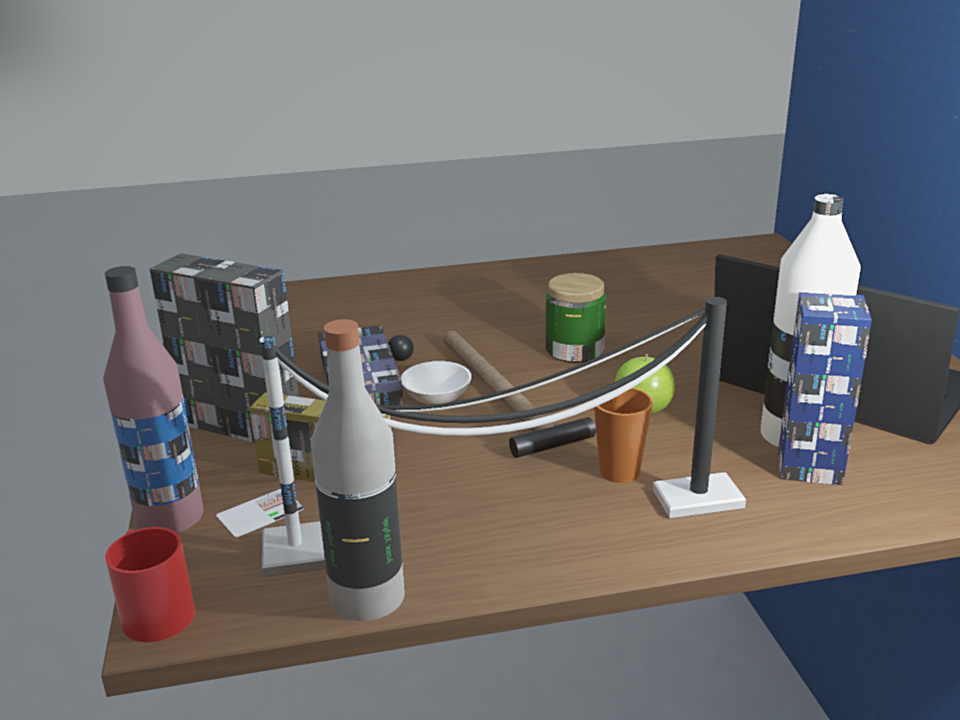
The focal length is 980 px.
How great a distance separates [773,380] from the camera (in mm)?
1207

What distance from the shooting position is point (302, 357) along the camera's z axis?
1.49 metres

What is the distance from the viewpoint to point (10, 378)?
10.956ft

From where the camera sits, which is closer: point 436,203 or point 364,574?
point 364,574

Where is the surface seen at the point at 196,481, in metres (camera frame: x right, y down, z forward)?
(-0.320, 0.137, 1.110)

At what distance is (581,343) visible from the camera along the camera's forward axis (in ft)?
4.69

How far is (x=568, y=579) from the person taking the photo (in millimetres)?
1013

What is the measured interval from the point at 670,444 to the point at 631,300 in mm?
457

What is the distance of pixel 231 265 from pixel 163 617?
45.8 centimetres

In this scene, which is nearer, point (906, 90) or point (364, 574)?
point (364, 574)

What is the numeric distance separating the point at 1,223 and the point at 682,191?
133.66 inches

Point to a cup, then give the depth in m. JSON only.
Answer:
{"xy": [622, 434], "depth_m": 1.128}

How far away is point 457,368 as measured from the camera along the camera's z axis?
1.38 metres

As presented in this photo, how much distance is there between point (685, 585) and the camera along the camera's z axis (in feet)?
3.32

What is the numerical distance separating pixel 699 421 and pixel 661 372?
205mm

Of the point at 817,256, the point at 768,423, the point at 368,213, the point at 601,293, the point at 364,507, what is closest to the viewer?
the point at 364,507

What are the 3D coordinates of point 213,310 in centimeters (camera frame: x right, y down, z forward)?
(-32.5, -6.0, 119.9)

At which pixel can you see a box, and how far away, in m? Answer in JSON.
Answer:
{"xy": [222, 336], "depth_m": 1.211}

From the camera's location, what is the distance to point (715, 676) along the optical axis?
2.05 m
